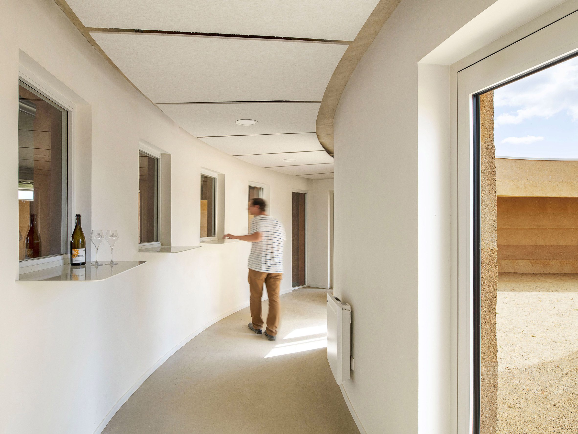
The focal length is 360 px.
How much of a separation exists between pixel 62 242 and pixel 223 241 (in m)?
3.03

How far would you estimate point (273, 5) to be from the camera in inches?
58.2

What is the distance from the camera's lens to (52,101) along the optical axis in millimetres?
1959

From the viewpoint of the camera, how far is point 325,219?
7473mm

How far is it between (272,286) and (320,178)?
3.73m

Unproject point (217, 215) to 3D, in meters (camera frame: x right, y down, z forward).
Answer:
(-1.05, -0.03, 5.25)

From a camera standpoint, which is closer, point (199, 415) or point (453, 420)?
point (453, 420)

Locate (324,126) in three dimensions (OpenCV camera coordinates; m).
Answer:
(0.35, -0.89, 3.51)

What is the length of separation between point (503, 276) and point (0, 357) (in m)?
1.96

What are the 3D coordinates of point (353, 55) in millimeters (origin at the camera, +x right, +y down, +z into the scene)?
(381, -953, 2102)

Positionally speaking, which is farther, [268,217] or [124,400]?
[268,217]

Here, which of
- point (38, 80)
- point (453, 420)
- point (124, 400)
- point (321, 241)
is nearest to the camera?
point (453, 420)

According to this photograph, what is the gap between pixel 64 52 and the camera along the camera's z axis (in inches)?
73.9

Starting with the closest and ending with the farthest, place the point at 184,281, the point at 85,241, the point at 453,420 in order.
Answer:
the point at 453,420 < the point at 85,241 < the point at 184,281

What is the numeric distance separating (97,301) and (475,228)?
7.05 ft

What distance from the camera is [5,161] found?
143cm

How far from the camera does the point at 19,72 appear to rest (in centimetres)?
164

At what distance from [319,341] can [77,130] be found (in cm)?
319

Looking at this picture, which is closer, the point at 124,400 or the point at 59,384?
the point at 59,384

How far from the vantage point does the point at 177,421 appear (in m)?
2.42

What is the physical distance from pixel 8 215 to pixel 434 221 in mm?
1739

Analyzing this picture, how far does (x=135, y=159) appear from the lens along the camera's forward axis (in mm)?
2902

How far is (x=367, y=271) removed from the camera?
2.09 meters
